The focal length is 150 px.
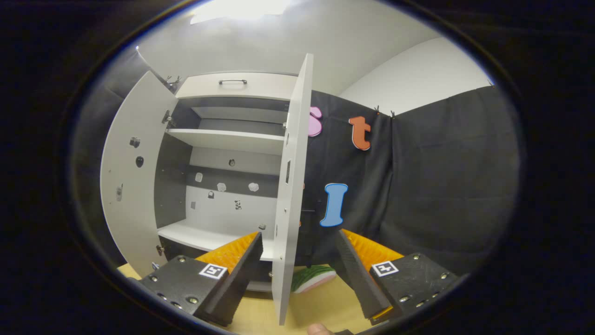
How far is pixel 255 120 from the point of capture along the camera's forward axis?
0.694 meters

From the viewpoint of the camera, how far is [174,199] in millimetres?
494

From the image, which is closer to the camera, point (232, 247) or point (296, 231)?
point (232, 247)

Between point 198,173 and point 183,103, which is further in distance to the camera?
point 198,173

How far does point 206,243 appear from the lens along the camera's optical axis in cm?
46.5

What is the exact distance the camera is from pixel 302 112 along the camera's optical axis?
0.199 metres

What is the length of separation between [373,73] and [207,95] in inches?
73.36

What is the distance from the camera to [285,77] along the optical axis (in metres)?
0.466

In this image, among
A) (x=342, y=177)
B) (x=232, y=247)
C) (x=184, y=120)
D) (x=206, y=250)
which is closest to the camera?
(x=232, y=247)

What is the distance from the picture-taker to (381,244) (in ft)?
2.678

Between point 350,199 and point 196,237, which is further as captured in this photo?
point 350,199

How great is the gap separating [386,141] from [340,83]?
144.0cm

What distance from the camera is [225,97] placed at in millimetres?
430

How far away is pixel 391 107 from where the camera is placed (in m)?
1.038

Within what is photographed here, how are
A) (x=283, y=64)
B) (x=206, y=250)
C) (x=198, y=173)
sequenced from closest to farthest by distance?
(x=206, y=250), (x=198, y=173), (x=283, y=64)

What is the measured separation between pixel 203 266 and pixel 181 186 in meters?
0.713

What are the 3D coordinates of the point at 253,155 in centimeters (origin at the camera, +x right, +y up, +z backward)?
(-22.6, 8.7, -71.8)

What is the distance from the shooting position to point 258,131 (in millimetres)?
713

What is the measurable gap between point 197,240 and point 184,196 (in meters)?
0.277

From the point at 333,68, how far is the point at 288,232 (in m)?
2.070

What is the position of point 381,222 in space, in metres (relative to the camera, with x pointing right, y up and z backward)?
(0.587, -0.409, -0.882)

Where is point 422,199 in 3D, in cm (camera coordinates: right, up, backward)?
(74.1, -19.4, -64.6)

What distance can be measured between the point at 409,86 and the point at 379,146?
2.514 feet
